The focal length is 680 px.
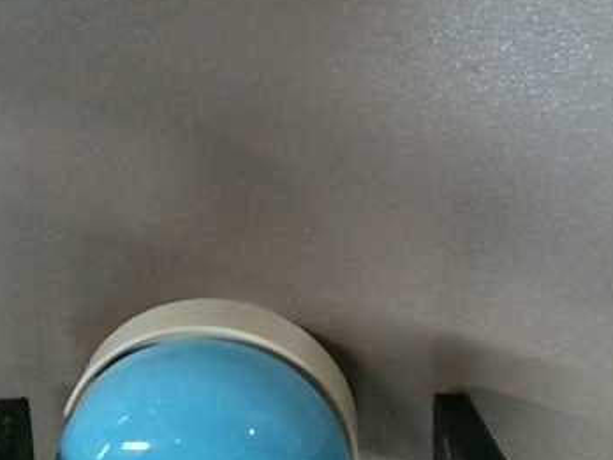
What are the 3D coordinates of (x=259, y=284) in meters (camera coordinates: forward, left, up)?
(0.148, 0.010, -0.011)

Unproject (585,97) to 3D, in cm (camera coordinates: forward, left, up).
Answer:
(13.3, -5.4, 2.6)

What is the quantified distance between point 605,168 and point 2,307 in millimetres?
132

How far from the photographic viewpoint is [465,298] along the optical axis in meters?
0.147

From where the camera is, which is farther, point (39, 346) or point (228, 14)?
point (39, 346)

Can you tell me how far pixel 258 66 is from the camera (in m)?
0.134

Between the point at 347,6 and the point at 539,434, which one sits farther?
the point at 539,434

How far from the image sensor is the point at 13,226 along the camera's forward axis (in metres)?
0.146

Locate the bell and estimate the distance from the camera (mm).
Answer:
(203, 450), 123 mm

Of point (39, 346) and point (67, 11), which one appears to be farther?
point (39, 346)

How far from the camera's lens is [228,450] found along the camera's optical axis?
0.404 feet

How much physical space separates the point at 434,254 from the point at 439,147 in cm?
2.3

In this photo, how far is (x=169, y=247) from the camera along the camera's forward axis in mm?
146

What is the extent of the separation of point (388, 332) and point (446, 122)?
0.046 m

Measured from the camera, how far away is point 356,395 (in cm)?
15.4

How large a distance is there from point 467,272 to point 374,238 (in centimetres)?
2.1

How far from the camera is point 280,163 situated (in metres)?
0.140

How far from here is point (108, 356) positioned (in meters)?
0.142
